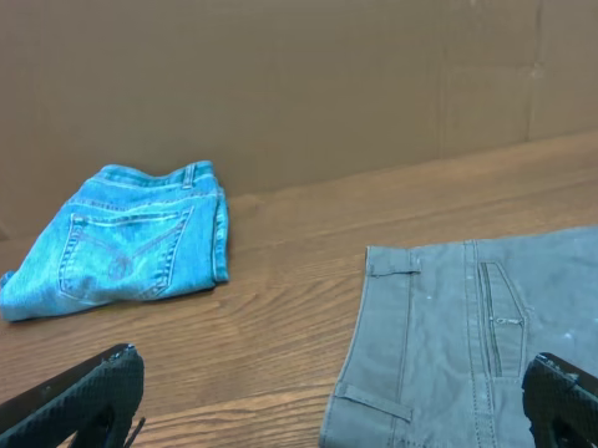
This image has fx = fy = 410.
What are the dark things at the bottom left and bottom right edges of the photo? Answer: The gripper's fingers
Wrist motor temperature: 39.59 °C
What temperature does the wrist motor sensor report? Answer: The wrist motor sensor reports 39.59 °C.
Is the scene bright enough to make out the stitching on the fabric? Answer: Yes, the lighting is good enough for the stitching to be visible.
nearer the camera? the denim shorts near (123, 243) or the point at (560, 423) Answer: the point at (560, 423)
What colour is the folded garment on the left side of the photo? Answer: The folded garment on the left is bright light blue.
